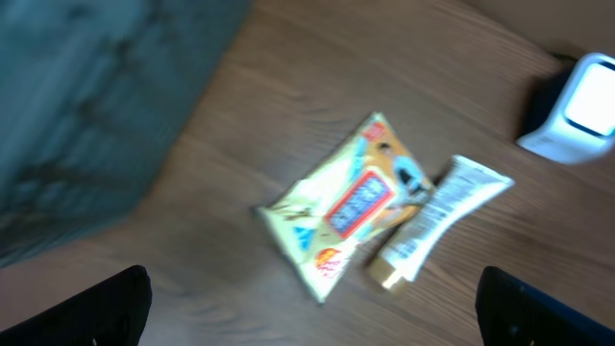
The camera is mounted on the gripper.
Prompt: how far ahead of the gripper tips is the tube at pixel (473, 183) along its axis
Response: 27.5 centimetres

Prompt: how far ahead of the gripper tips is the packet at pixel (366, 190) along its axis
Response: 25.5 centimetres

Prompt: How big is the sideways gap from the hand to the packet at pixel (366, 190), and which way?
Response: right by 6.9 centimetres

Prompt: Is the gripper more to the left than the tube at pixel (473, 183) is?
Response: yes

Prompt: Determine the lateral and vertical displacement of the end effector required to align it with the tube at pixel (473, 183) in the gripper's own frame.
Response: right by 20.7 centimetres, down by 11.0 centimetres

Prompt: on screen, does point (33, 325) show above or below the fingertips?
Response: below

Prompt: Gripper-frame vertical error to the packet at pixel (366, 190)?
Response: down by 11.0 centimetres

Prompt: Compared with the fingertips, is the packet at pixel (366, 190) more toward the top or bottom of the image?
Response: top

